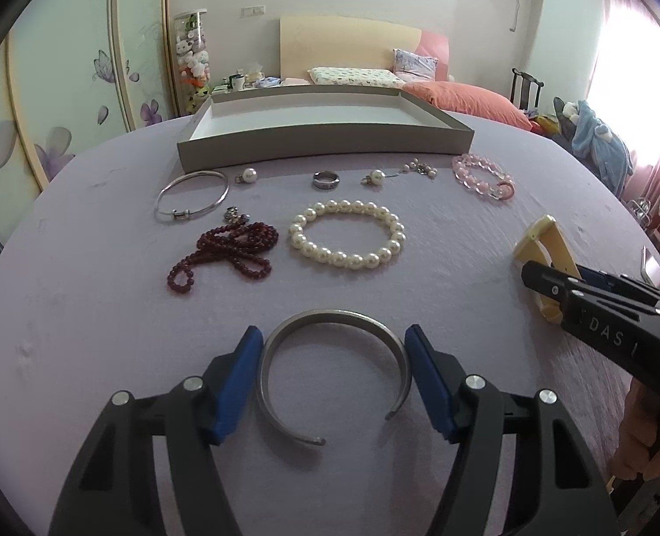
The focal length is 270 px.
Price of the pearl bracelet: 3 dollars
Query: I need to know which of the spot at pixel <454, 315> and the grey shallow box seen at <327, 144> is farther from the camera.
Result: the grey shallow box seen at <327, 144>
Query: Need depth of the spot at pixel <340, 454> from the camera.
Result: about 92 millimetres
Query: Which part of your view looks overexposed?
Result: The window area at the upper right
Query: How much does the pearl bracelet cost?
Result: 3 dollars
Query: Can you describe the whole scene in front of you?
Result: A table with a pale cloth holds several pieces of jewellery, including bracelets, a ring and a string of dark red beads, with a shallow grey tray behind them. A black gripper with blue pads is around an open silver bangle, and another gripper marked DAS is at the right with a hand near it. A bed with pillows and a bright window are in the background.
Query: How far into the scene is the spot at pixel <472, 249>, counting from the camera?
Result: about 174 millimetres
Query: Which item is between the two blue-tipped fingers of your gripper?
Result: An open silver cuff bracelet
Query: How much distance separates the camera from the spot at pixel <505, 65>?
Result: about 1806 millimetres
